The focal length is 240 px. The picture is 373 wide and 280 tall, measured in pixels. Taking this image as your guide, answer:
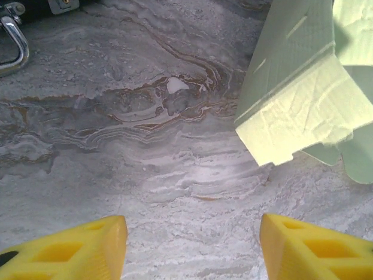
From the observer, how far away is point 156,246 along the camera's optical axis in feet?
0.591

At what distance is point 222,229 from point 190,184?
1.82 inches

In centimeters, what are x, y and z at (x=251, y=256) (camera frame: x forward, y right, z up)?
(19.3, 5.4, -9.7)

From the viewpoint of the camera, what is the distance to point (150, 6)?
262 millimetres

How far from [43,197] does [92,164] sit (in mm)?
41

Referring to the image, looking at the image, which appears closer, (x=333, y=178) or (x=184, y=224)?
(x=184, y=224)

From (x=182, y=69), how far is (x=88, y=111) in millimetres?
100

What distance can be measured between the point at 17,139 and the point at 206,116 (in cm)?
16.1

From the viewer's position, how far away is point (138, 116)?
213 millimetres

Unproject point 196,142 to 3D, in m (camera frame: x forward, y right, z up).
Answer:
(0.218, 0.009, -0.002)

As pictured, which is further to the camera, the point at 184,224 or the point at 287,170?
the point at 287,170

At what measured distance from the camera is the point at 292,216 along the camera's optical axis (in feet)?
0.702

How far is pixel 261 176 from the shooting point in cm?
22.0

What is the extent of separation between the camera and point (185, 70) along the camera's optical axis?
0.242m

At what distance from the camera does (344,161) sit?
24.3 centimetres

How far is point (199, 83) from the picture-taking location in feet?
0.790

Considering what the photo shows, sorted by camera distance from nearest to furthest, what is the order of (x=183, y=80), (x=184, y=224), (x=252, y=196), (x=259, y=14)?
(x=184, y=224) < (x=252, y=196) < (x=183, y=80) < (x=259, y=14)

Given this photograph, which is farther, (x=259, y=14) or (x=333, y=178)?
(x=259, y=14)

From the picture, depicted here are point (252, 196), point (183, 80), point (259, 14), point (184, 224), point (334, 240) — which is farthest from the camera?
point (259, 14)

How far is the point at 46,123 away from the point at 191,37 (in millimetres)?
171

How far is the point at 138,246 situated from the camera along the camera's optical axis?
17.7 cm

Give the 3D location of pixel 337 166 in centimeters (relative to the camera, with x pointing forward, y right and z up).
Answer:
(24.5, 16.0, -2.8)

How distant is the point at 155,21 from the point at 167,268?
242 millimetres
